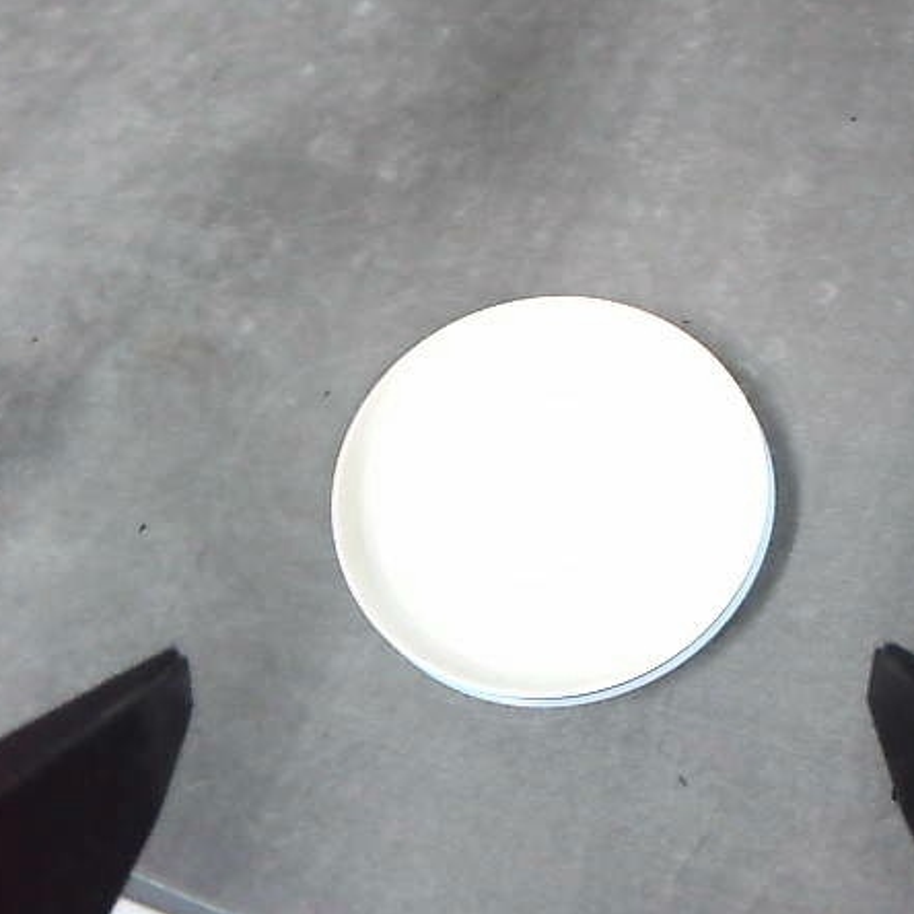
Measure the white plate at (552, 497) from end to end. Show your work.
Physical span ≈ 21.1 cm
Opposite edges: (332, 502), (775, 502)
Apparent span = 775 - 332 = 443 px
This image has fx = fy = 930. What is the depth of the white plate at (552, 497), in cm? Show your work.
Distance = focal length · physical span / apparent span = 930 · 21.1 / 443 = 44.3 cm
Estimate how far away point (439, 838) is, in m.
0.392
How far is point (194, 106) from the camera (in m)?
0.678
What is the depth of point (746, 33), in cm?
59.3
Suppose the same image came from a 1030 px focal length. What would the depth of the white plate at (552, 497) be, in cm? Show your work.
Distance = focal length · physical span / apparent span = 1030 · 21.1 / 443 = 49.1 cm
